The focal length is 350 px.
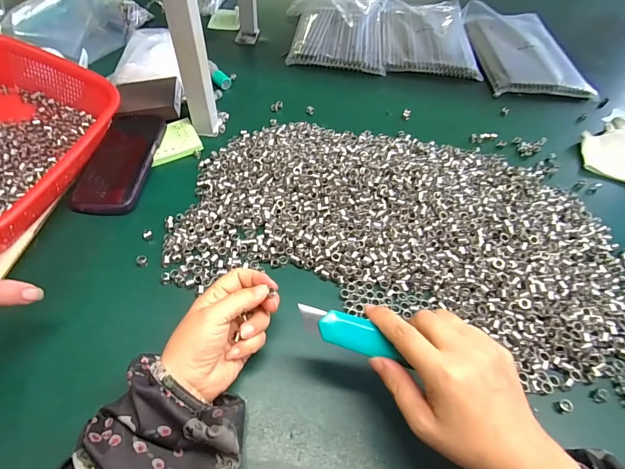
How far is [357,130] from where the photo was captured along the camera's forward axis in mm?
558

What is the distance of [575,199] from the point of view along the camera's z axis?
0.472m

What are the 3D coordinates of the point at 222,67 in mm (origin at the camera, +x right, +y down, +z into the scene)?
(-172, -320, 670)

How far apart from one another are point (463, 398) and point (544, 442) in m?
0.065

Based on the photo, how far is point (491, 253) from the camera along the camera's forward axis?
40.2cm

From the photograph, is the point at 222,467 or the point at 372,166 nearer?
the point at 222,467

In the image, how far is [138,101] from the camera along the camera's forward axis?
0.518 metres

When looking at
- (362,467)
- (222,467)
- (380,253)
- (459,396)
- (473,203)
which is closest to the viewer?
(459,396)

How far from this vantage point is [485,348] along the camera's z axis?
24.2 cm

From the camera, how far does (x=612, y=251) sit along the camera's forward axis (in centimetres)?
43.5

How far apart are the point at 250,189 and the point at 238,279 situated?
6.40 inches

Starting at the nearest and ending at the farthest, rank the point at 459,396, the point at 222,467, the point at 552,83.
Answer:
the point at 459,396, the point at 222,467, the point at 552,83

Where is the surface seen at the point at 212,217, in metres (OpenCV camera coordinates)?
(-0.119, -0.020, 0.417)

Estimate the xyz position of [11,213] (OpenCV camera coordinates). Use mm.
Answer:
(-297, -21, 341)

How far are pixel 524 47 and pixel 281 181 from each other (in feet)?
2.065

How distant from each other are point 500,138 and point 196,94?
18.42 inches

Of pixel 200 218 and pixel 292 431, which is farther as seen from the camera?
pixel 200 218

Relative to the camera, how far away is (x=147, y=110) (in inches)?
20.22

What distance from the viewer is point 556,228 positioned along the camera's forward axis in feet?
1.430

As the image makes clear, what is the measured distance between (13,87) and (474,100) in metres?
0.729

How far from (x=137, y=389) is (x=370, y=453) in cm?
19.0

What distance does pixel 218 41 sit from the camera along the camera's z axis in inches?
28.35
